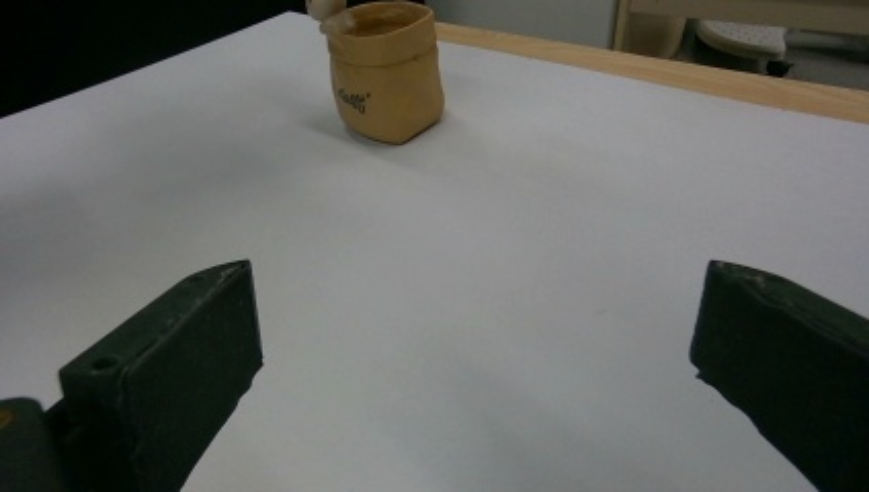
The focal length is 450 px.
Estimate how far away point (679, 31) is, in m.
1.683
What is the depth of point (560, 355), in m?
0.183
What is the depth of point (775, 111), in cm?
29.6
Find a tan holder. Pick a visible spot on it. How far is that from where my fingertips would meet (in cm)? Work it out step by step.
Where the fingertips would meet: pixel (468, 271), depth ≈ 11.2 cm
Tan holder: pixel (390, 70), depth ≈ 28.8 cm
Ahead = object depth - fingertip depth = 28.8 - 11.2 = 17.6 cm
Right of the fingertips ≈ -3.7 cm
Down from the fingertips ≈ -12.0 cm
Distance = sqrt(ahead^2 + right^2 + down^2) = sqrt(17.6^2 + (-3.7)^2 + (-12.0)^2) = 21.6 cm
